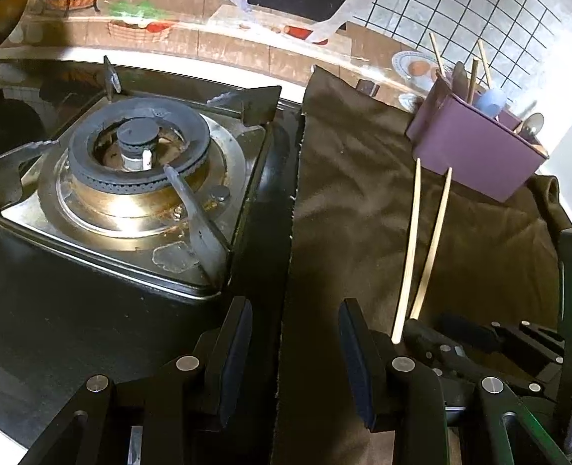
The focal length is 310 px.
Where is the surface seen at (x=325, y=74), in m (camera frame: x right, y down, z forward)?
(0.051, -0.211, 0.369)

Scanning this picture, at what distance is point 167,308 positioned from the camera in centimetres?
17.1

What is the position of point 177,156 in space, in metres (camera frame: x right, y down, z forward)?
(-0.083, -0.057, 0.218)

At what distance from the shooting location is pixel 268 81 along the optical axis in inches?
15.56

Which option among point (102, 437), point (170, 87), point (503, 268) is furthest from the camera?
point (170, 87)

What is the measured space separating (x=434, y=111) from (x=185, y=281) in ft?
1.08

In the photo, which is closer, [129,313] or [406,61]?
[129,313]

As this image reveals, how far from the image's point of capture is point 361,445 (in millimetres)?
141

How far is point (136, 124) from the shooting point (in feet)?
0.69

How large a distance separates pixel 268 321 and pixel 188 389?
0.376ft

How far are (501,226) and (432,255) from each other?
0.16 m

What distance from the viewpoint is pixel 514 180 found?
338 mm

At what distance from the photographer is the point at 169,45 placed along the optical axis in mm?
379

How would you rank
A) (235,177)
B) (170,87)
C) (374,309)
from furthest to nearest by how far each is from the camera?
(170,87)
(235,177)
(374,309)

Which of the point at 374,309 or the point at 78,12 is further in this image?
the point at 78,12

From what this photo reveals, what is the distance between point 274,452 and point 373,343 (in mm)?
87

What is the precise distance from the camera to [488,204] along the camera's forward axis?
0.34 meters

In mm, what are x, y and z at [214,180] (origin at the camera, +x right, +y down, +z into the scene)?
(-58, -42, 242)

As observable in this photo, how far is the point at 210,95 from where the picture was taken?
327 millimetres

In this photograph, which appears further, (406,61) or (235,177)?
(406,61)

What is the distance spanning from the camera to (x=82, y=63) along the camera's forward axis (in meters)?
0.33

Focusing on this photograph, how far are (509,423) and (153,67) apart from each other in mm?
482

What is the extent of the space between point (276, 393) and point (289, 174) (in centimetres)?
18.5
